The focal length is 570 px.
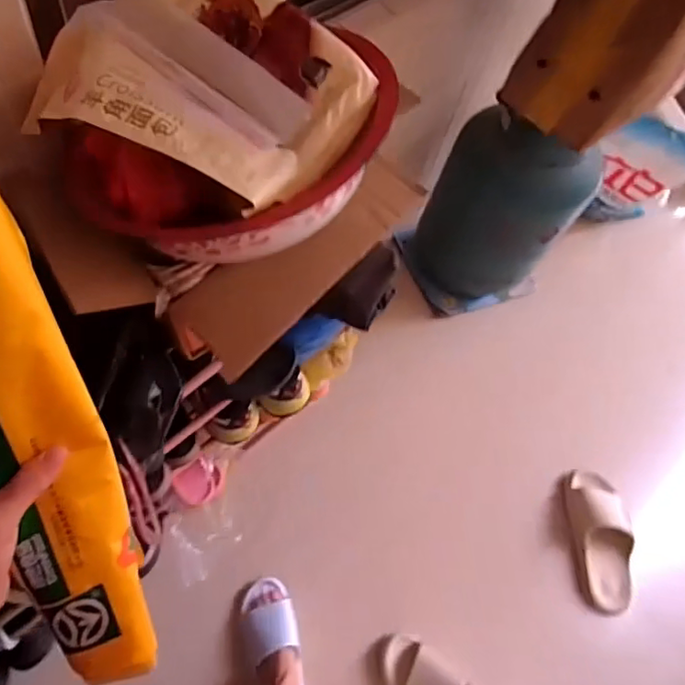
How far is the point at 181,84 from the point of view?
1.577 ft

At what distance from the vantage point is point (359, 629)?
137.4cm

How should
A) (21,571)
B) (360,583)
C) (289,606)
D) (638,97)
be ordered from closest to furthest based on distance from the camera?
(21,571), (638,97), (289,606), (360,583)

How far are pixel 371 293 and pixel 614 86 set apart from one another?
49.3 cm

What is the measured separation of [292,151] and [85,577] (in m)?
0.390

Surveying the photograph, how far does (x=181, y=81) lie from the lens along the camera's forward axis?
1.581 feet

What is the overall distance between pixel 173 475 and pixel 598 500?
89.4cm

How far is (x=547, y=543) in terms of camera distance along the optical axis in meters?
1.411

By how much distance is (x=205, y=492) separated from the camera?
1078 millimetres

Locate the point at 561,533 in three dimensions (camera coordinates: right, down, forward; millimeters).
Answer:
(432, 374, 1405)

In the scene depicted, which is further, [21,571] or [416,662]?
[416,662]

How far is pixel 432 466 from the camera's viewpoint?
1487 mm

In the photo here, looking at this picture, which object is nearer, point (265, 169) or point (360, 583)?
point (265, 169)

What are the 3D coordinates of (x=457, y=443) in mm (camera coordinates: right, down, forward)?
(249, 216, 1501)

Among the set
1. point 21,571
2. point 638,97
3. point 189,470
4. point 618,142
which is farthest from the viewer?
point 618,142

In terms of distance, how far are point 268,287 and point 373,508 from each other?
958 mm

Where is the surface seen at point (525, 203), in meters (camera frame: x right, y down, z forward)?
(0.383, -0.318, 1.301)

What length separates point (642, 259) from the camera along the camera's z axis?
6.446ft

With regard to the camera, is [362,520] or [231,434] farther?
[362,520]

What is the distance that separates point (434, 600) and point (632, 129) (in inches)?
47.71

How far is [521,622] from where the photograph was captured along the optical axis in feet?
4.511

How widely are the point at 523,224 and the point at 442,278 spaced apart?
0.268 m

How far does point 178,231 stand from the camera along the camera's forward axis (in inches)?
20.25
